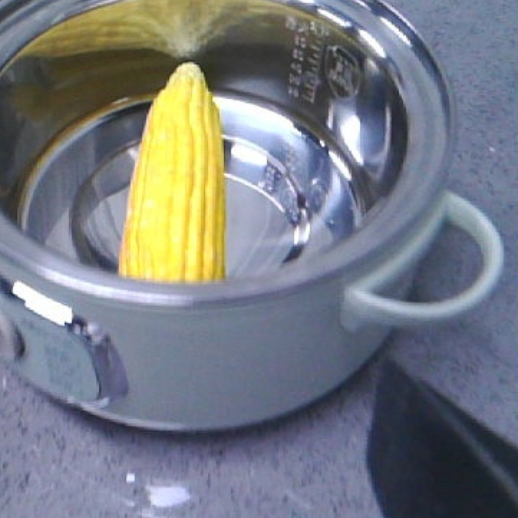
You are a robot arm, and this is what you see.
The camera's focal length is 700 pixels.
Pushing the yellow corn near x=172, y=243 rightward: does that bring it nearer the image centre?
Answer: Yes
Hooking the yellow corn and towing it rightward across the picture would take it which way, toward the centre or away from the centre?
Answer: Toward the centre
